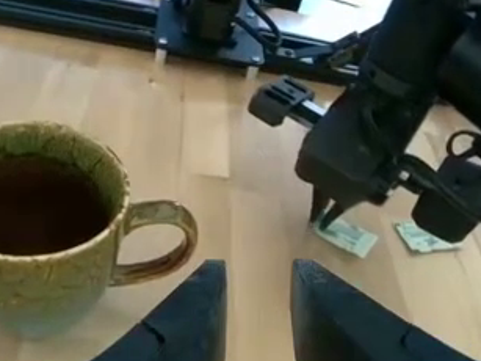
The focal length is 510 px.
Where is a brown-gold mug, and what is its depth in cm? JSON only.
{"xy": [33, 291], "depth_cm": 24.9}
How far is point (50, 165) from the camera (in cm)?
30.7
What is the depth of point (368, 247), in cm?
43.8
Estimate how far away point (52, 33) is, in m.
0.568
